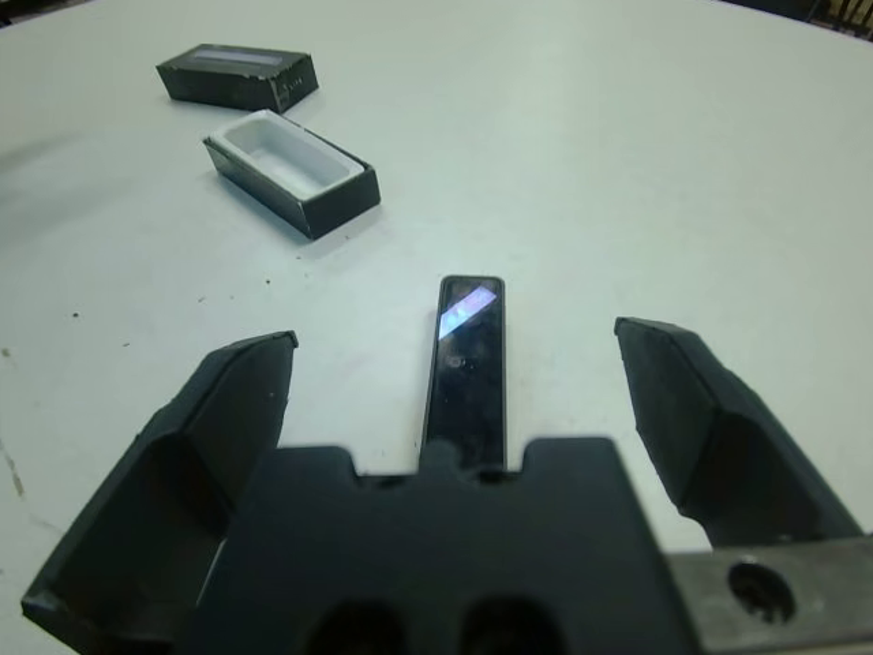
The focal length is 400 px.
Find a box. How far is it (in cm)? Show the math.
Position in the image: (225, 75)
Edge pixels: (157, 70), (317, 85)
Apparent size = sqrt((317 - 157)**2 + (85 - 70)**2) = 161 px
Physical size ~ 12.8 cm
Depth = focal length * physical size / apparent size = 400 * 12.8 / 161 = 31.8 cm
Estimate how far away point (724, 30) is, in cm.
39.9
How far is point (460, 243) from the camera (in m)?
0.215
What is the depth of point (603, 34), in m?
0.394
